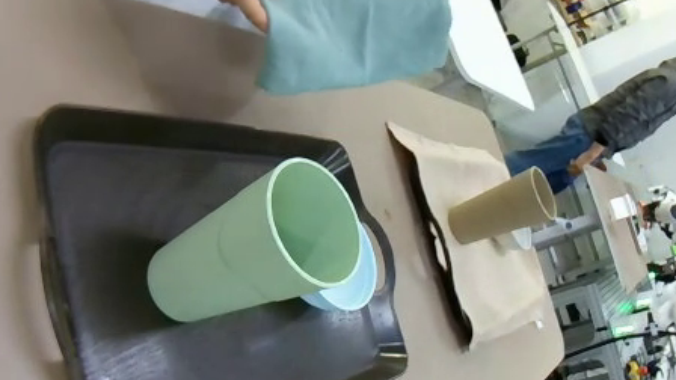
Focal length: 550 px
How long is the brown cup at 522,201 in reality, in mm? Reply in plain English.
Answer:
Physically, the brown cup at 522,201 is about 175 millimeters in length.
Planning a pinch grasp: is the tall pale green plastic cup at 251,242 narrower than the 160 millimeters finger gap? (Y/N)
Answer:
Y.
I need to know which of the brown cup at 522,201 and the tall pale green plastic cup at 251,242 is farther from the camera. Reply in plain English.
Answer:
Depth comparison of the brown cup at 522,201 and the tall pale green plastic cup at 251,242: the farther is the brown cup.
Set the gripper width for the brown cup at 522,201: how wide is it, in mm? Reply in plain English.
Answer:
The width of the brown cup at 522,201 is 69 millimeters.
